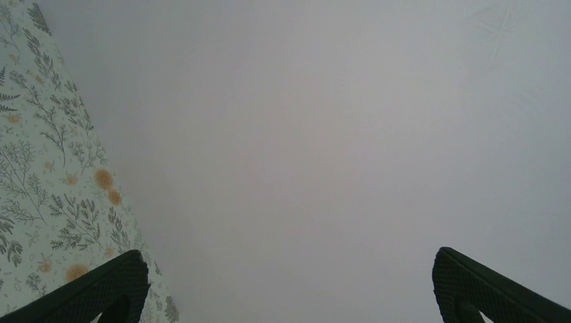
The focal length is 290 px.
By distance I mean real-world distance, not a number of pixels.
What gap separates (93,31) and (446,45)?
0.614 metres

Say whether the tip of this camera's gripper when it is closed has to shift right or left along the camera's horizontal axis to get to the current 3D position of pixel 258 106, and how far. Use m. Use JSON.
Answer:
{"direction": "left", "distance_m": 0.052}

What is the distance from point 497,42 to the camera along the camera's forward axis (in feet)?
1.468

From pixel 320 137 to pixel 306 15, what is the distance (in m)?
0.203

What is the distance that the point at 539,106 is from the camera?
45.7cm

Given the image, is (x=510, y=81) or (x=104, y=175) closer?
(x=510, y=81)

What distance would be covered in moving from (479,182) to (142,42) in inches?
25.24

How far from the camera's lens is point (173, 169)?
0.557 m

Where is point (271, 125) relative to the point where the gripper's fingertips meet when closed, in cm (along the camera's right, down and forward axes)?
(-2.9, -10.3, 42.0)

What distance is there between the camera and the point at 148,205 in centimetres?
57.9

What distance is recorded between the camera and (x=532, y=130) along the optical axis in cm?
46.6

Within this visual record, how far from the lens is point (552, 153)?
0.468 meters

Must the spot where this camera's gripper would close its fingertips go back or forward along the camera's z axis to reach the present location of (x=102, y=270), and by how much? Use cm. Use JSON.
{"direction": "back", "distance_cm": 2.0}

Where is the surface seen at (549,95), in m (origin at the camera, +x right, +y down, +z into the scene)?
(0.415, -0.109, 0.452)

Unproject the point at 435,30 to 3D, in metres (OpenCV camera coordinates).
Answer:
(0.236, -0.212, 0.455)

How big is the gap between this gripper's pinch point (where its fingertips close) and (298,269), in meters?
0.500

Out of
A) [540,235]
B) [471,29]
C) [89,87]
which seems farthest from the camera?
[89,87]

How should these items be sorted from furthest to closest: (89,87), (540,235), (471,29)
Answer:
(89,87), (540,235), (471,29)

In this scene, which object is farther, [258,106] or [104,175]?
[104,175]

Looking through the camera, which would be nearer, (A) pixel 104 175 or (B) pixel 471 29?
(B) pixel 471 29

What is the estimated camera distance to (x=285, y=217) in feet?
1.791

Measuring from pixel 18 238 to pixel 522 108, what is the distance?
76.0 centimetres

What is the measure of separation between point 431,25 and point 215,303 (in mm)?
655

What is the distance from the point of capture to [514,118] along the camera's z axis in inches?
18.31

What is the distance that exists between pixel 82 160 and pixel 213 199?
239mm

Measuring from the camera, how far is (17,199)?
389 mm

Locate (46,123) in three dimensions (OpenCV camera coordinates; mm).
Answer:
(-390, -66, 464)
